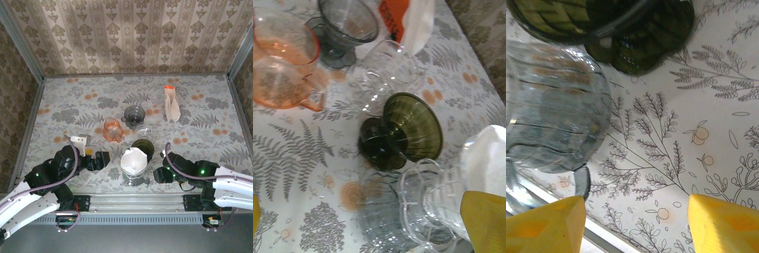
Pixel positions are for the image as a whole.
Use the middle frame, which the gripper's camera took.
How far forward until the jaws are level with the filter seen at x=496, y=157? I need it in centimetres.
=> 5.2 cm
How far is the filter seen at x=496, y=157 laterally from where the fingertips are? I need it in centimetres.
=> 9.8 cm to the right
